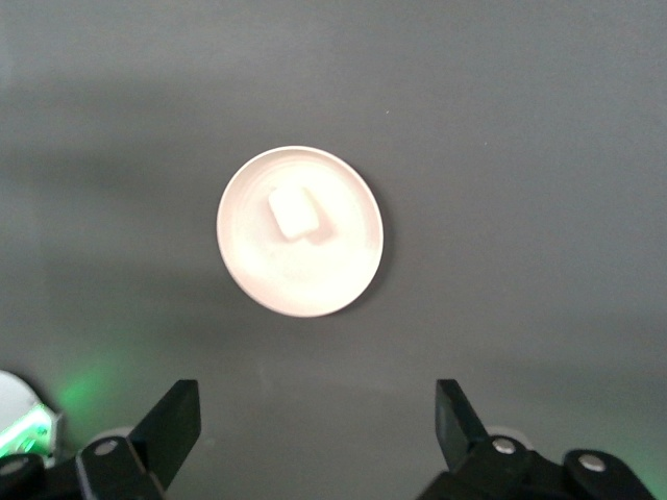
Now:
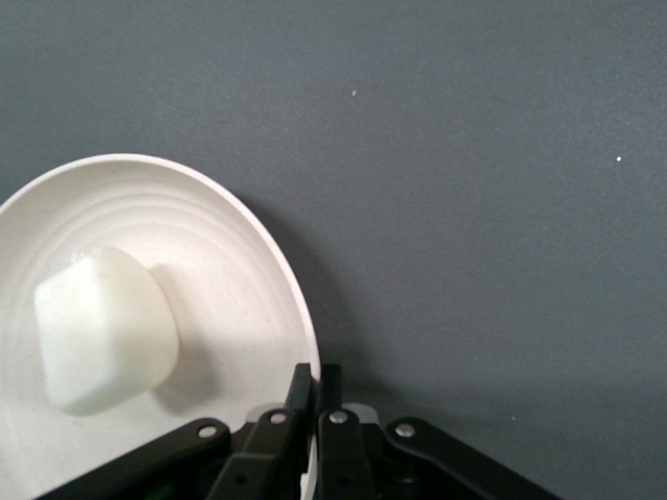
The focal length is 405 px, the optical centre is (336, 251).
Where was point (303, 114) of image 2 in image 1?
[368, 127]
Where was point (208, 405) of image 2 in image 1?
[330, 245]
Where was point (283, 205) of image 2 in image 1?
[360, 165]
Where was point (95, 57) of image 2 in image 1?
[272, 96]
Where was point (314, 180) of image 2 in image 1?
[373, 155]
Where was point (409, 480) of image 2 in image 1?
on the gripper
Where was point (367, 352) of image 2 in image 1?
[393, 222]
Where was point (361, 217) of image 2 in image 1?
[391, 170]
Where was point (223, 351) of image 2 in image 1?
[336, 223]
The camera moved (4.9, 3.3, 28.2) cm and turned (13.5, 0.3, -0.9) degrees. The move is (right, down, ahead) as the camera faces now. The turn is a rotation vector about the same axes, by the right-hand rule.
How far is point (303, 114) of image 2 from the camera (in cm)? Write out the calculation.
In image 1: (368, 127)
Lens distortion: small
With the camera's turn undone = (368, 127) rotated by (-13.5, -0.3, 0.9) degrees = (366, 227)
Disparity in y = 227 - 114 = 113 px
Pixels from centre = 227 - 251 = -24 px
Depth = (focal length * move down - pixels from centre * move ahead) / disparity = (405 * 3.3 - (-24) * 28.2) / 113 = (1336.5 - (-676.8)) / 113 = 2013.3 / 113 = 17.8 cm
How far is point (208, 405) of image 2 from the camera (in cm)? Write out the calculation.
In image 1: (330, 245)
Lens distortion: small
With the camera's turn undone = (330, 245) rotated by (-13.5, -0.3, 0.9) degrees = (327, 342)
Disparity in x = 327 - 208 = 119 px
Pixels from centre = 327 - 336 = -9 px
Depth = (focal length * move right - pixels from centre * move ahead) / disparity = (405 * 4.9 - (-9) * 28.2) / 119 = (1984.5 - (-253.8)) / 119 = 2238.3 / 119 = 18.8 cm
